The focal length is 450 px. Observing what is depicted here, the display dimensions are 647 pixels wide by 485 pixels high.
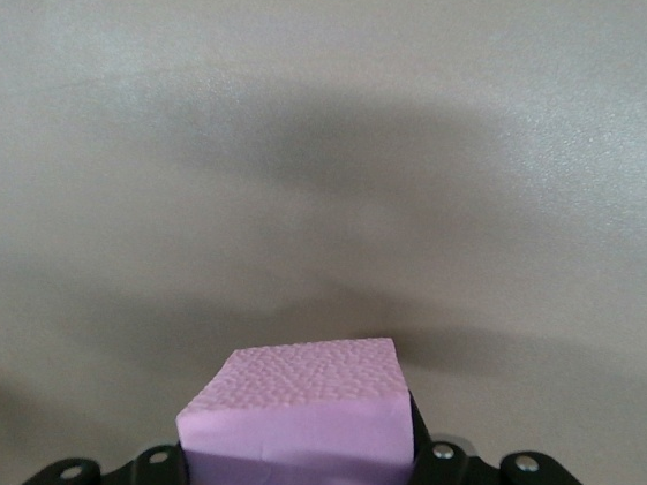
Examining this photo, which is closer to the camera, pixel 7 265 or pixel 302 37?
pixel 302 37

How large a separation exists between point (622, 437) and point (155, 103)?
260mm

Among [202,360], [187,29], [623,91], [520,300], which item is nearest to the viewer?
[623,91]

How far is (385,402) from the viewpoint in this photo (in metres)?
0.11

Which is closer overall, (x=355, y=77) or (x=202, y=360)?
(x=355, y=77)

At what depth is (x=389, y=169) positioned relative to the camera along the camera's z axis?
0.19m

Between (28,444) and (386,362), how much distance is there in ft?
0.92

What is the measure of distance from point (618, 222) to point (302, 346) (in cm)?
13.1

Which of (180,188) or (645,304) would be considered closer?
(645,304)

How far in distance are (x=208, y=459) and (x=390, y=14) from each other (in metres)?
0.17

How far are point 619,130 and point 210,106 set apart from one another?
6.77 inches

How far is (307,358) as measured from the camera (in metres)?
0.15

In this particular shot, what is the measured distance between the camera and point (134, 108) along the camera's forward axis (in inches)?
8.76

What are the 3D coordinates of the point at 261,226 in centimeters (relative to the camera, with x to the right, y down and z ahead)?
(-2.9, -0.8, 21.5)

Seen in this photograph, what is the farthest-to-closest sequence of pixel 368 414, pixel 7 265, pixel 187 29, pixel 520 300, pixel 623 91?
pixel 7 265 > pixel 187 29 > pixel 520 300 > pixel 623 91 > pixel 368 414

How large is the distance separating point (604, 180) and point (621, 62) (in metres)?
0.04

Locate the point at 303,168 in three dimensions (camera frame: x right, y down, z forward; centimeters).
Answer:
(-0.9, -3.3, 20.2)

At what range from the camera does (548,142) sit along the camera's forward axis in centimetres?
16.9

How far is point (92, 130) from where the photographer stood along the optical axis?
233mm

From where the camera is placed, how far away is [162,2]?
207 mm

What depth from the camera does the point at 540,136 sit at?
170mm

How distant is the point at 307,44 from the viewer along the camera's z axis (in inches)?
7.50

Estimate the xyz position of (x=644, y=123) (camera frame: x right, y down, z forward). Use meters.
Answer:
(0.118, -0.044, 0.158)
